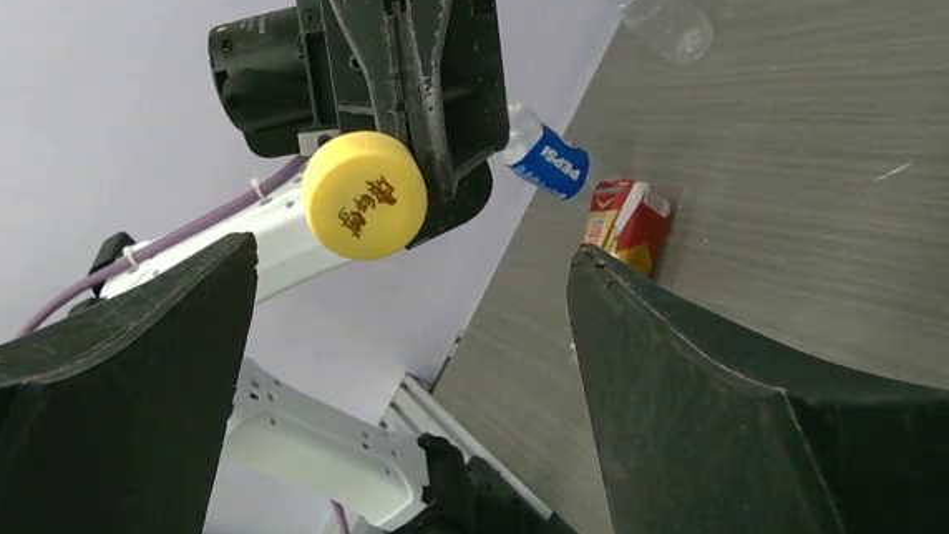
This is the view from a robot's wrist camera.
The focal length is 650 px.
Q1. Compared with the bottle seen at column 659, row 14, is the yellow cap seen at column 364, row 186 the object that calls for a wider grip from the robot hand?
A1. No.

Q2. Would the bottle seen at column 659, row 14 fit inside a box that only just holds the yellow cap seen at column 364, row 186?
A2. No.

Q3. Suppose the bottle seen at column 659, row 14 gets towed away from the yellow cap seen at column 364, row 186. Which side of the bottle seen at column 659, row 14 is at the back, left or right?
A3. Left.

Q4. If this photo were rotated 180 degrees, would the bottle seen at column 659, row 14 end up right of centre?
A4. No.

